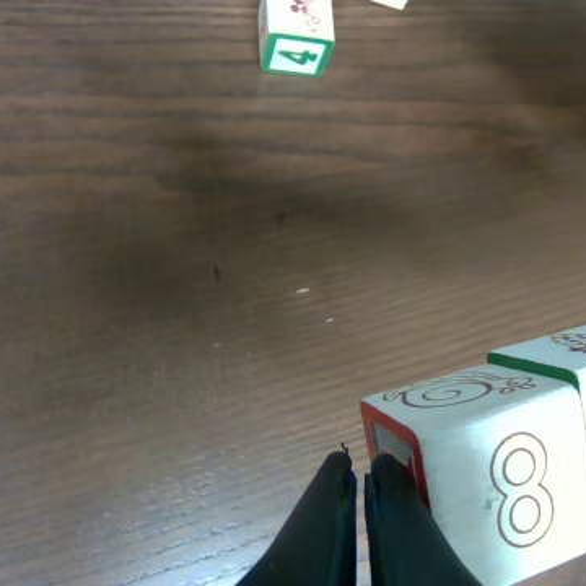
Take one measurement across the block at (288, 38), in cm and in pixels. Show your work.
Real size ≈ 3.3 cm
Edge pixels: (259, 38), (332, 38)
Apparent size = 332 - 259 = 73 px
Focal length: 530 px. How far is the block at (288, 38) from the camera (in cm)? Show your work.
Distance = focal length * real size / apparent size = 530 * 3.3 / 73 = 24.0 cm
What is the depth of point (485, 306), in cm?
26.7
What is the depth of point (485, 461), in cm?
8.3
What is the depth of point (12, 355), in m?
0.198
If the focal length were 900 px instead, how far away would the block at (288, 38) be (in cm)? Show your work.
Distance = focal length * real size / apparent size = 900 * 3.3 / 73 = 40.7 cm
